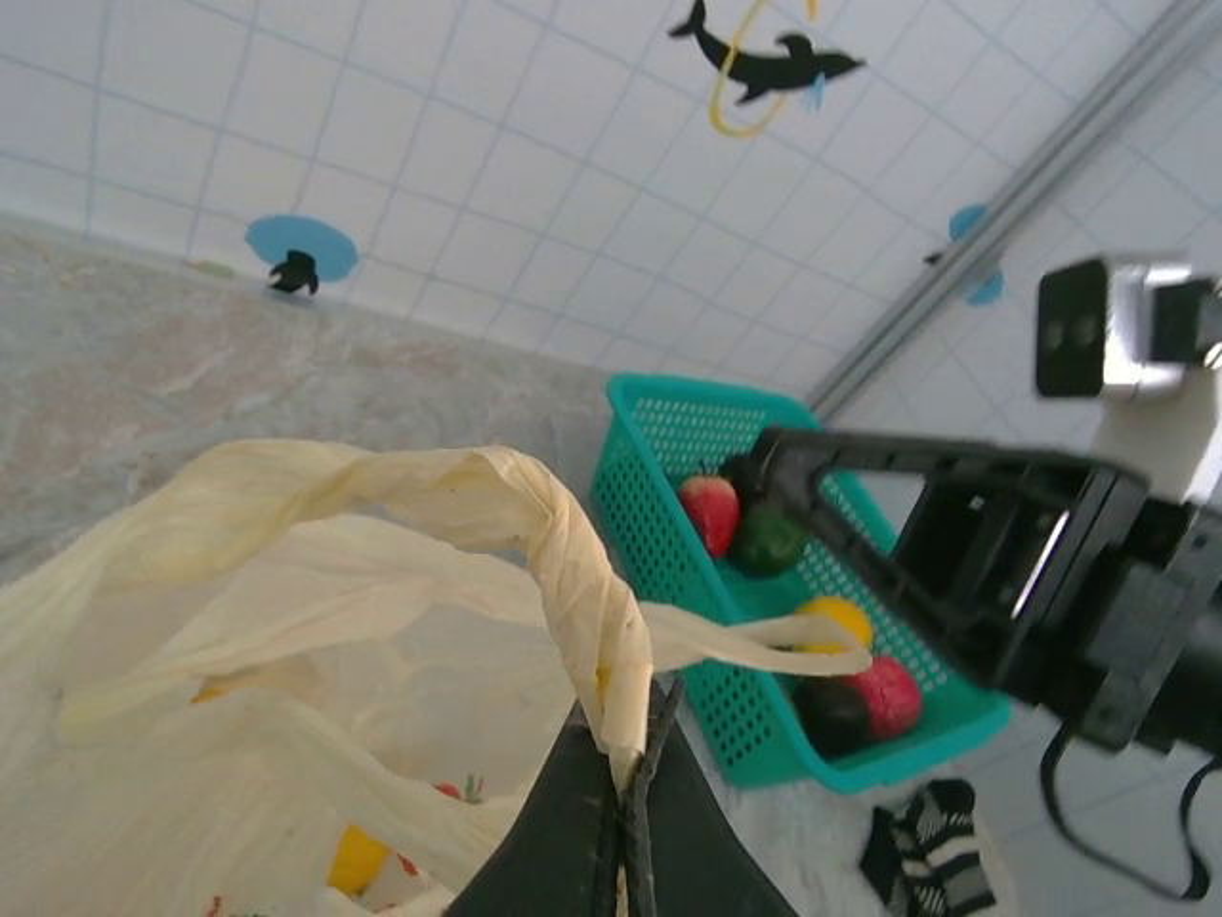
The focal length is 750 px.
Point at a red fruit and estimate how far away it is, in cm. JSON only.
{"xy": [711, 501], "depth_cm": 66.4}
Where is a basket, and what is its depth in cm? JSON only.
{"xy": [676, 428], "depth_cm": 68.1}
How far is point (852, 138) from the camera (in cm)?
69.6
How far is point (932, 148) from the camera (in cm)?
72.7
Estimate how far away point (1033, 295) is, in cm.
76.8
